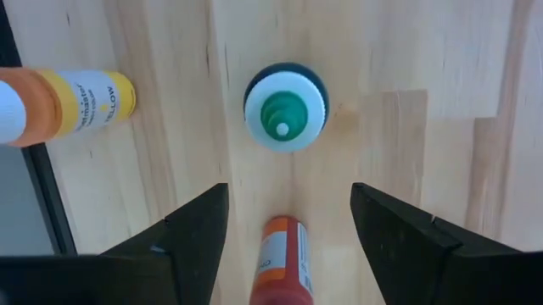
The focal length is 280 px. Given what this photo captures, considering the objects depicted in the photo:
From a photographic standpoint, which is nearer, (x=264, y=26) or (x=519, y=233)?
(x=264, y=26)

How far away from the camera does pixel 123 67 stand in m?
0.18

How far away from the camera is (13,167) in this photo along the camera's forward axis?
0.21 m

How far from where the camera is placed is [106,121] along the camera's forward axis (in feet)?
0.54

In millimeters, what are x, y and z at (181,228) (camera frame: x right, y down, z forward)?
(-22, 19, 68)

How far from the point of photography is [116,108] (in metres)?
0.17

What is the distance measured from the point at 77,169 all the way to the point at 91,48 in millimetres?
90

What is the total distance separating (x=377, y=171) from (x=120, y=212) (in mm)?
197

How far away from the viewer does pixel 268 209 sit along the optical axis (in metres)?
0.21

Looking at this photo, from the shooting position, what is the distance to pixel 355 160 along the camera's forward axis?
0.625ft

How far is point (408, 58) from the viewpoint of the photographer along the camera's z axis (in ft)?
0.56

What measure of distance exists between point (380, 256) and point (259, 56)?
0.448 feet

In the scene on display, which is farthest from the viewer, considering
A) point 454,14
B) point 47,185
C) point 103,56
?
point 47,185

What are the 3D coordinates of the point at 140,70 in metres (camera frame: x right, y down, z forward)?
(-0.088, -0.054, 0.185)

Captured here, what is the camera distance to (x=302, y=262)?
0.534 ft

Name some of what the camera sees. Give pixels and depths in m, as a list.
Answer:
- red-orange bottle [282, 259]: 0.159 m
- green white-collared food coloring bottle [285, 107]: 0.131 m
- yellow-labelled orange bottle [73, 100]: 0.136 m

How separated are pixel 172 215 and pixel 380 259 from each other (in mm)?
65

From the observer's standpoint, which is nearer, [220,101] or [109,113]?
[109,113]
